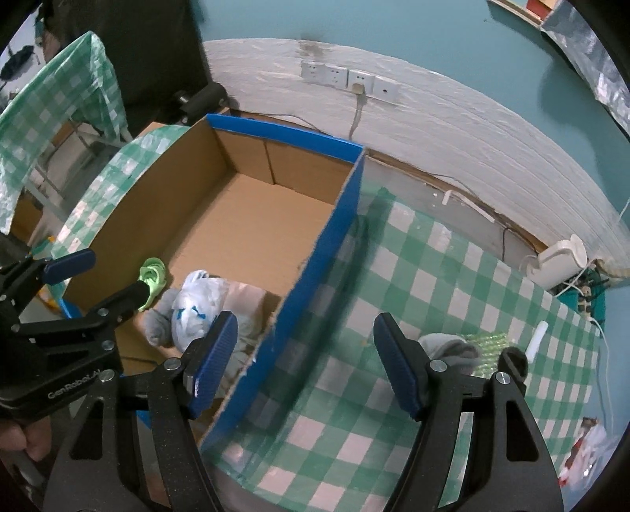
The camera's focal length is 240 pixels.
- What is the distance between the camera and the checkered tablecloth at (433, 276)?
- 10.7 inches
- What is the distance between the camera and the grey sock ball at (449, 347)?
- 7.5 inches
- What is the distance between the camera and the spot at pixel (237, 383)?
- 5.0 inches
- What is the distance between the camera and the spot at pixel (324, 206)?
- 12.5 inches
- What is the distance between the camera and the spot at pixel (280, 304)?
- 5.9 inches
- What is the distance between the camera and the spot at pixel (206, 205)?
- 13.2 inches
- Can you tell how far the spot at pixel (305, 97) is from the camera?
- 30.1 inches
- What is the distance between the camera and the spot at pixel (212, 263)?
- 11.6 inches
